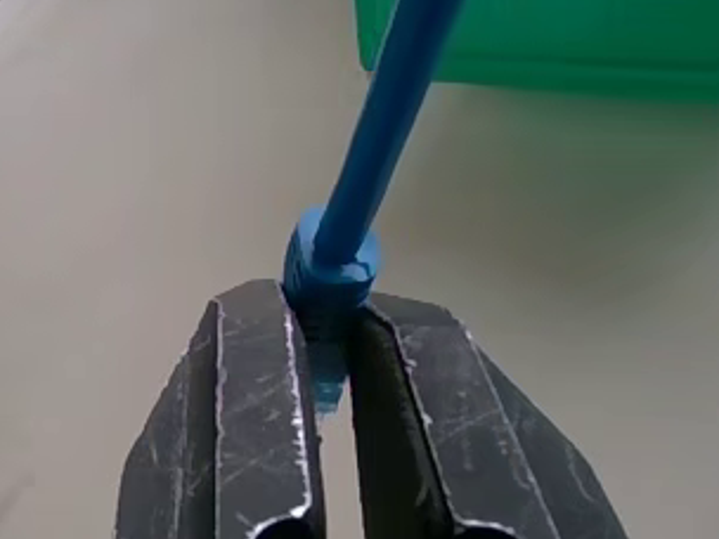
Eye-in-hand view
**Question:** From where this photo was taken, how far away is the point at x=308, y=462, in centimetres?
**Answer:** 6.7

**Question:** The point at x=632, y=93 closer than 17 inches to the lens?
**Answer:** yes

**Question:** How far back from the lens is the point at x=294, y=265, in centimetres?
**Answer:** 9.4

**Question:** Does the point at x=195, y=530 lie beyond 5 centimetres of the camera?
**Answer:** yes

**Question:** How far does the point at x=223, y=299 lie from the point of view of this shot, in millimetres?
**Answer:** 90

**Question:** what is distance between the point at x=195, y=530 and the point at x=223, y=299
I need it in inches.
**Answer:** 1.3

